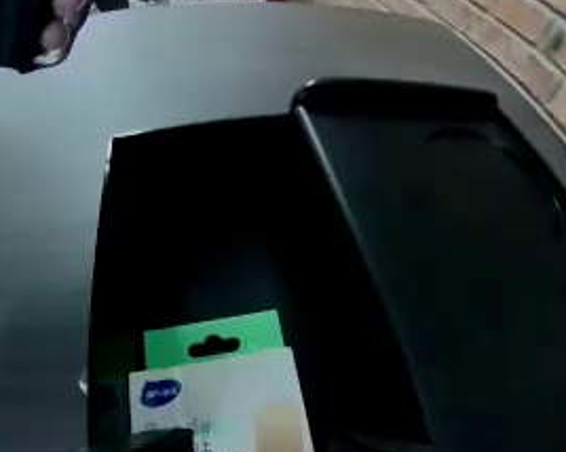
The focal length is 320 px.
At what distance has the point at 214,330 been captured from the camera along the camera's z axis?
141 millimetres

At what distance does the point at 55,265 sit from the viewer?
16.4 cm

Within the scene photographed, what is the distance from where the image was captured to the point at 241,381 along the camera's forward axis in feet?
0.393

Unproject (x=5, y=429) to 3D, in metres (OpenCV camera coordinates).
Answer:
(-0.137, 0.097, 0.105)

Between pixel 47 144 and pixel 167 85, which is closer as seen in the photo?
pixel 47 144

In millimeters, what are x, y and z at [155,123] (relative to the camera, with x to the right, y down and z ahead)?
(-105, -87, 252)

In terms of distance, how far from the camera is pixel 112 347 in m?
0.109

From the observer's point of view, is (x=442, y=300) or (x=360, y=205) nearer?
(x=442, y=300)

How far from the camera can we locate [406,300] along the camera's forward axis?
10.4 cm

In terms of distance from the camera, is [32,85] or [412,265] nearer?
[412,265]

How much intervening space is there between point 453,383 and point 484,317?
29mm

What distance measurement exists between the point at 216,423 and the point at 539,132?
460 millimetres

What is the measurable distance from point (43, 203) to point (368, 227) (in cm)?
21.2

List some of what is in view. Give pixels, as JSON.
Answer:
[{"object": "container", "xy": [182, 224]}]

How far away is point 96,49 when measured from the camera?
13.48 inches

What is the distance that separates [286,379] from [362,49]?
0.409m

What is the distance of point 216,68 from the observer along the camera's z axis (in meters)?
0.318

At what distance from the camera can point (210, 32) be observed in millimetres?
380
